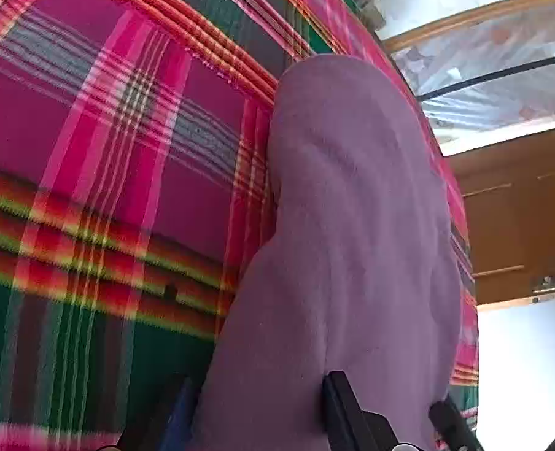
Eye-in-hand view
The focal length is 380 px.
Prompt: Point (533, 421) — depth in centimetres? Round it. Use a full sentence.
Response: Measured from the camera, point (533, 421) is 101 cm away.

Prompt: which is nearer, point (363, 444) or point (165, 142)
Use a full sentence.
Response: Of point (363, 444) and point (165, 142), nearest the camera position is point (363, 444).

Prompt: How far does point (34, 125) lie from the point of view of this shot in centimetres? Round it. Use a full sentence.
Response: The z-distance from the camera to point (34, 125) is 9 cm.

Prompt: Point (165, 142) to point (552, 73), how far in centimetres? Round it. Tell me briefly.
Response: Straight-line distance, point (165, 142) to point (552, 73): 199 cm.

